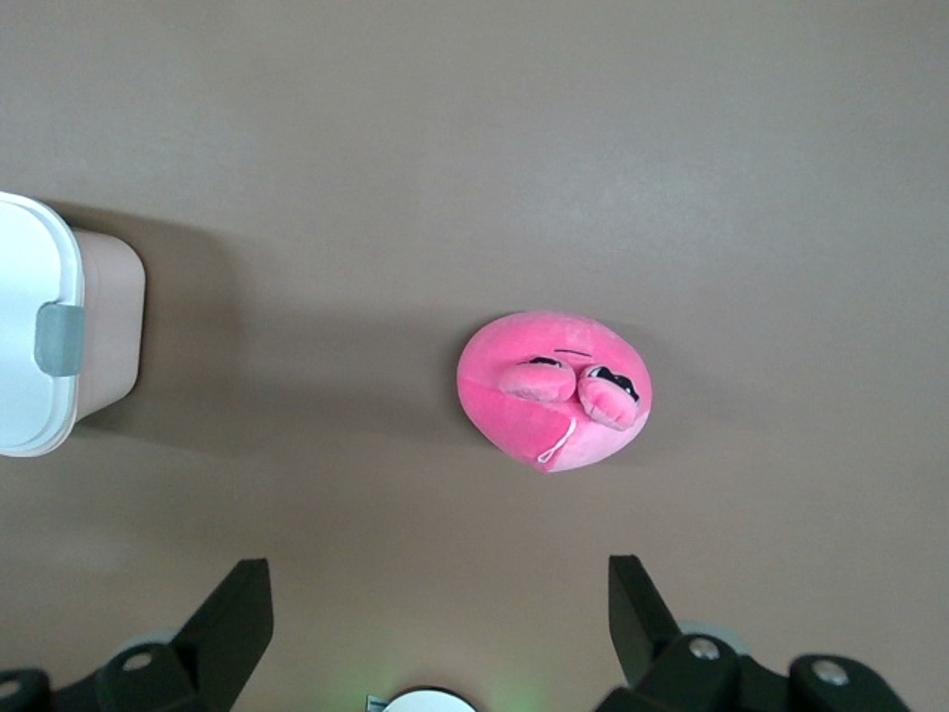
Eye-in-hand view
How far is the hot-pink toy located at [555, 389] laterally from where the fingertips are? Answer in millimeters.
Should be 73 mm to the right.
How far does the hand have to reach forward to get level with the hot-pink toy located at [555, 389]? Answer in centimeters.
Estimated 28.5 cm.
